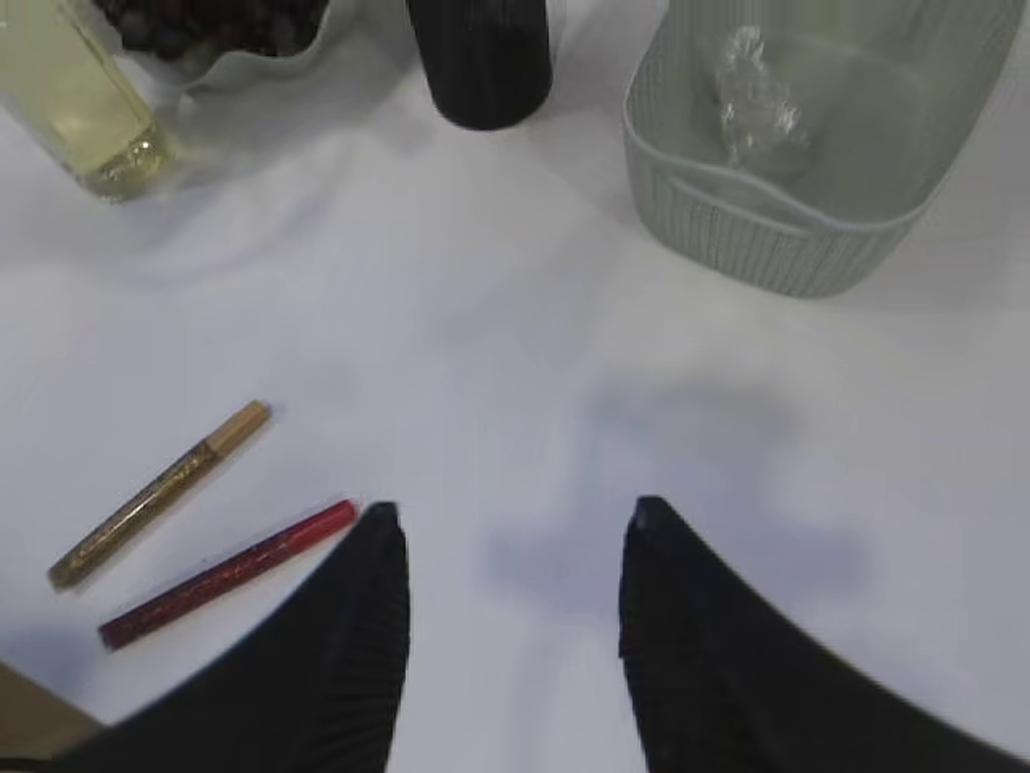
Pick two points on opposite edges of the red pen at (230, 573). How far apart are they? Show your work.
True size ≈ 13.3 cm
Edge pixels: (103, 641), (355, 507)
Apparent size = √((355 - 103)² + (641 - 507)²) = 285 px
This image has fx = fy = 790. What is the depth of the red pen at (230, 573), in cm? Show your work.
Distance from the camera = focal length · true size / apparent size = 790 · 13.3 / 285 = 36.9 cm
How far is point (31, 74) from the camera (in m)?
0.419
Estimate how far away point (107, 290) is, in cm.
48.0
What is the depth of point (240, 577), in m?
0.389
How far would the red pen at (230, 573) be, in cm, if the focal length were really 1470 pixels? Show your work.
Distance from the camera = focal length · true size / apparent size = 1470 · 13.3 / 285 = 68.6 cm
